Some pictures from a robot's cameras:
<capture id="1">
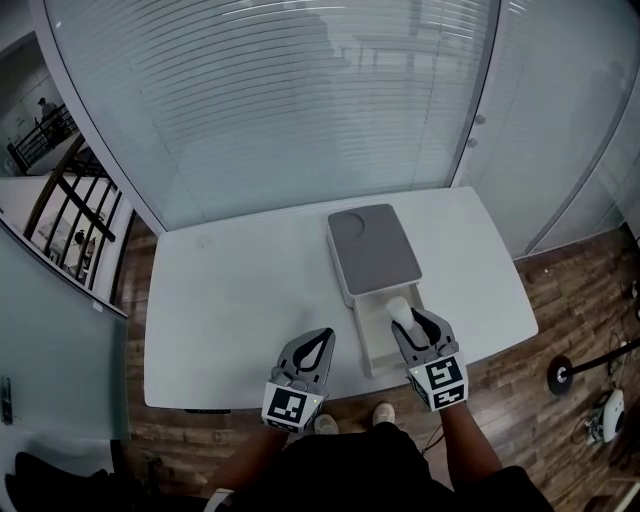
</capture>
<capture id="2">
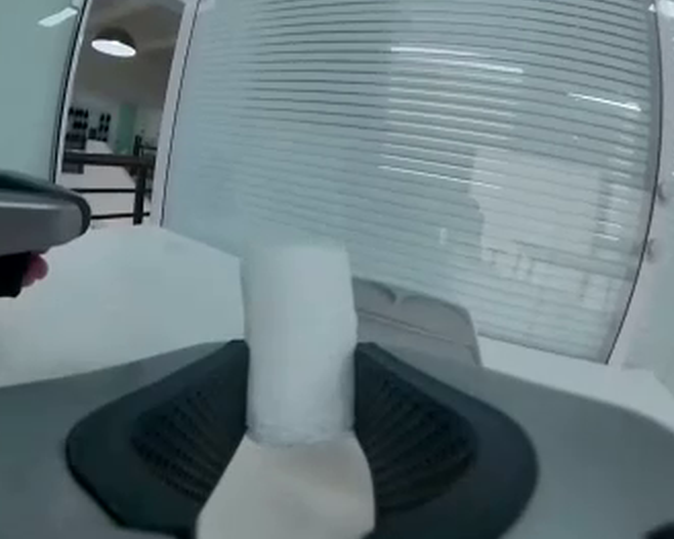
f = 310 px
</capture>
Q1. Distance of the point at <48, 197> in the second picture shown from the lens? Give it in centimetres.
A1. 11.3 cm

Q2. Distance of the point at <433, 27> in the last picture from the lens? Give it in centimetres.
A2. 46.7 cm

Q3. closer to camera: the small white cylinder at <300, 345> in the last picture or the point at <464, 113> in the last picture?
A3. The small white cylinder at <300, 345> in the last picture

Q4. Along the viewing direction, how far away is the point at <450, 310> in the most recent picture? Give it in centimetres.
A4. 41.7 cm

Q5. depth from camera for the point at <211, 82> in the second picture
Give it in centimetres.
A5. 64.6 cm

